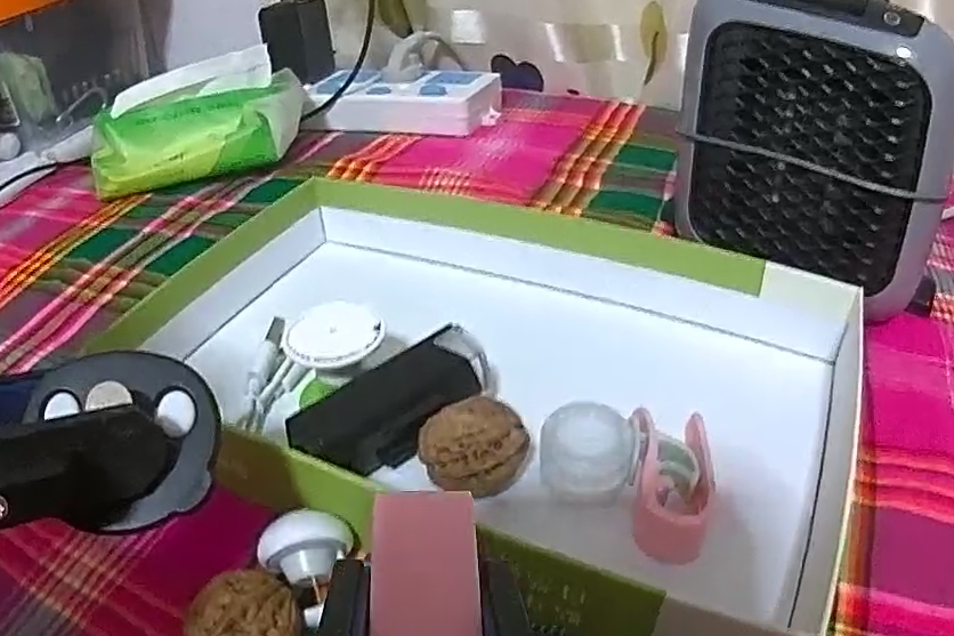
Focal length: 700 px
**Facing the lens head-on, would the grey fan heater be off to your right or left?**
left

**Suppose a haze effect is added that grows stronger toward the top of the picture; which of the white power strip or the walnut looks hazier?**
the white power strip

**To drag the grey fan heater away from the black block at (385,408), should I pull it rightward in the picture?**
yes

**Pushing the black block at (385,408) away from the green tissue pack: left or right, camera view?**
right

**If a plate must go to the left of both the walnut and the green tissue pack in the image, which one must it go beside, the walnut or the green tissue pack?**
the green tissue pack

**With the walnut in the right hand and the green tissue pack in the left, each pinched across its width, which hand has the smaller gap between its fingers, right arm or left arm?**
right arm

